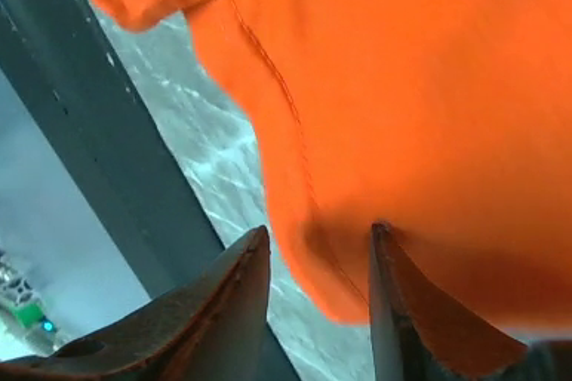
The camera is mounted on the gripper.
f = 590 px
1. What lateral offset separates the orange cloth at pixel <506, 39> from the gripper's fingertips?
3.7 cm to the right
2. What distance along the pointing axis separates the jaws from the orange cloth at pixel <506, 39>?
1.0 cm
